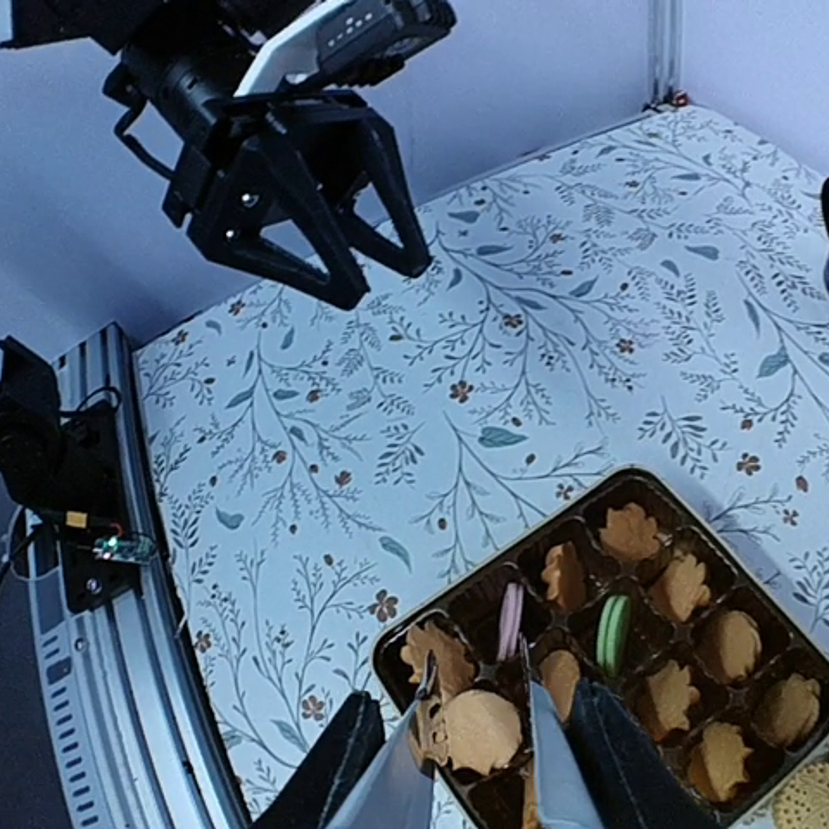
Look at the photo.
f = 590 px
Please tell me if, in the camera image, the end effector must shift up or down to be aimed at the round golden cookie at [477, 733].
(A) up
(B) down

B

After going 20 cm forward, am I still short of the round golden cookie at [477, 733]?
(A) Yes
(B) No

B

